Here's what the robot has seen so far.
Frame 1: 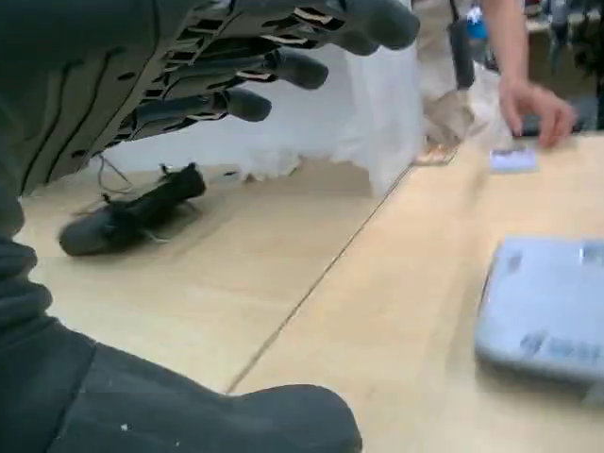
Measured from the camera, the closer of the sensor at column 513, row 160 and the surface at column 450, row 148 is the sensor at column 513, row 160.
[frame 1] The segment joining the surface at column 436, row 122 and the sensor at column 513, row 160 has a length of sixteen centimetres.
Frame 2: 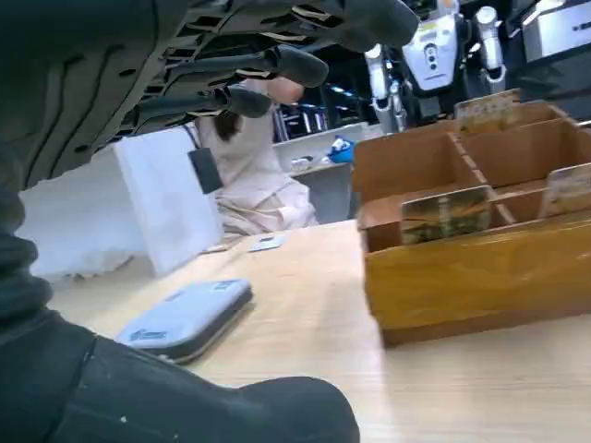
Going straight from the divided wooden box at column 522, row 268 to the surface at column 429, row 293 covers six centimetres.
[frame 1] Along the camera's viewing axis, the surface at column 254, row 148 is seventy-six centimetres out.
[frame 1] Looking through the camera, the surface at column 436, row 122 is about fifty-nine centimetres away.
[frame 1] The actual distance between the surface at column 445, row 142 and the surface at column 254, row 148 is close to thirty-five centimetres.
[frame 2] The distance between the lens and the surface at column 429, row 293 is twenty-seven centimetres.
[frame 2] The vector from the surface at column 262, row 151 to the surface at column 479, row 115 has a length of eighty-four centimetres.
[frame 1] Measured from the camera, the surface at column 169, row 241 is fifty-four centimetres away.
